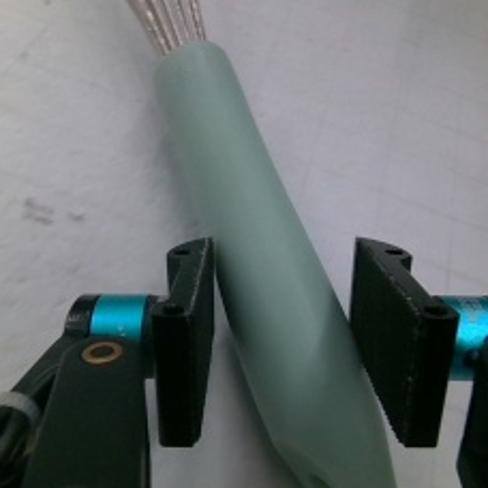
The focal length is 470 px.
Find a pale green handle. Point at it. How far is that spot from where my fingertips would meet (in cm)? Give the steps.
Where the fingertips would meet: at (279, 287), depth ≈ 11.4 cm
Pale green handle: at (313, 394), depth ≈ 8.3 cm
Forward = object depth - fingertip depth = 8.3 - 11.4 = -3.1 cm
Right of the fingertips ≈ 0.4 cm
Down from the fingertips ≈ 1.7 cm
Total distance = √(forward² + right² + down²) = √((-3.1)² + 0.4² + 1.7²) = 3.6 cm
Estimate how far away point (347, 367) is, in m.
0.087
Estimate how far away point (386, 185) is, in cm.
14.6
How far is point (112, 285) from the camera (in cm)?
11.4
